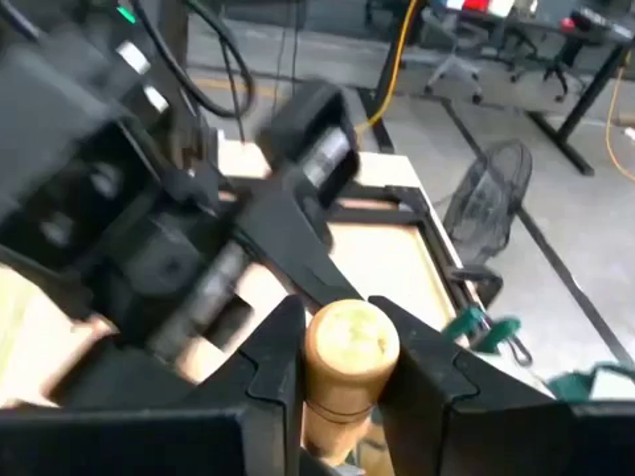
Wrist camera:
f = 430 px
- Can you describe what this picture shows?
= A black gripper holds a round-ended wooden object near a blurry black robot arm and a light tabletop, with a black fan, office chairs and desks on a grey floor behind.
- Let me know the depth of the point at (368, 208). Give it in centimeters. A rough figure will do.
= 66
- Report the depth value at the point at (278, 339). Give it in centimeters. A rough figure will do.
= 8
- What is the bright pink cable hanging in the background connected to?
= The bright cable is yellow, not pink.
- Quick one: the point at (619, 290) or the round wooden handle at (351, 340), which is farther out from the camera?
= point at (619, 290)
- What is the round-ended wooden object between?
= The gripper's two black fingers.
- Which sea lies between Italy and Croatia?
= The Adriatic Sea lies between Italy and Croatia.
